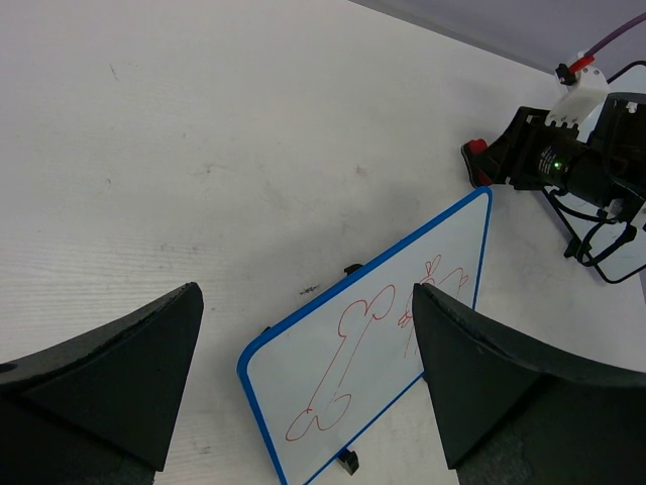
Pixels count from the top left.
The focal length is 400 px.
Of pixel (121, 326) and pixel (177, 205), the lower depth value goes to pixel (121, 326).
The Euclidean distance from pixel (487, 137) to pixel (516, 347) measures 24.6 inches.
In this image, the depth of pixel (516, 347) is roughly 3.4 inches.
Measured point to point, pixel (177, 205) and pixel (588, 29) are 30.2 inches apart.
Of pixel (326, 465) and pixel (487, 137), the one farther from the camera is pixel (487, 137).
